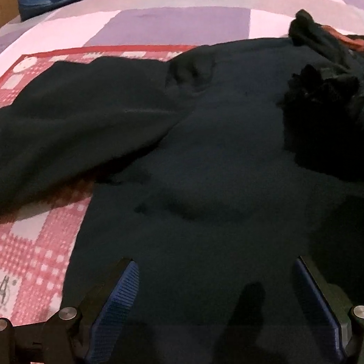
> Relative to pixel (97, 336), how far back does pixel (304, 219) sit?
7.7 centimeters
> Given pixel (280, 111) and pixel (171, 259), return the one closer to the camera.
pixel (171, 259)
> Find the depth of pixel (105, 253).
14.3 centimeters
> Depth to pixel (266, 246), please.
13.4 centimeters
> Please tell me the depth of pixel (277, 225) as seen from the camera.
13.9 centimeters
> Find the distance between pixel (266, 246) and pixel (280, 111).
12.5 centimeters
